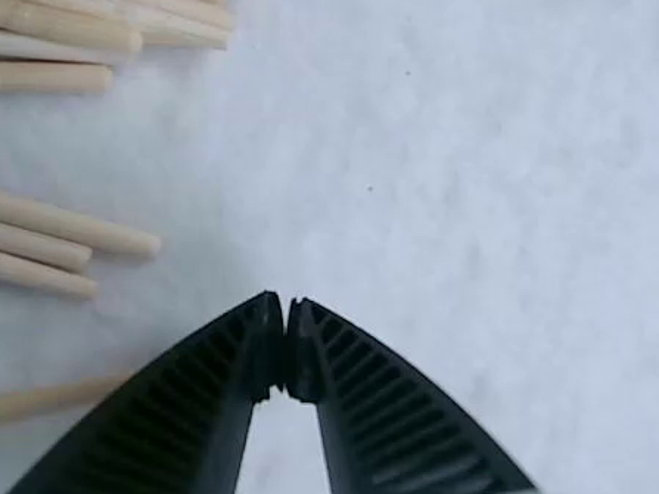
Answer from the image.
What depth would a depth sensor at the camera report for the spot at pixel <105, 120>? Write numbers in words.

six inches

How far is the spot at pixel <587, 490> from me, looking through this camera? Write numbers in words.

seven inches

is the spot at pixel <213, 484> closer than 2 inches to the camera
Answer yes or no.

no

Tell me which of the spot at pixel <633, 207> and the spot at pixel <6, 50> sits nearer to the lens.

the spot at pixel <6, 50>

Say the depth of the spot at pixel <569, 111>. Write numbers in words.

eight inches

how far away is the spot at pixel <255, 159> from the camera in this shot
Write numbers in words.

seven inches

